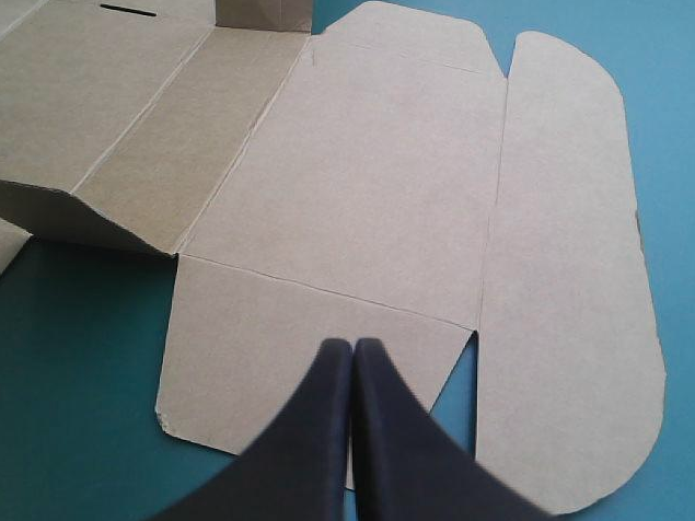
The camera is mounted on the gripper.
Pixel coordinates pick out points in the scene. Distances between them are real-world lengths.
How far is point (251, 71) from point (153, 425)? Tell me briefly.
roughly 254mm
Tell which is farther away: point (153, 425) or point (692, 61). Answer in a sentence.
Point (692, 61) is deeper.
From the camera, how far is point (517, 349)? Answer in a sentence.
Its depth is about 267mm.
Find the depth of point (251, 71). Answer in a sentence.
It's roughly 385mm from the lens.
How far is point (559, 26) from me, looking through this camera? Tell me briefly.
About 444mm from the camera.
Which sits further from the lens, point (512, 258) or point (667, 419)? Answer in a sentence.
That would be point (512, 258).
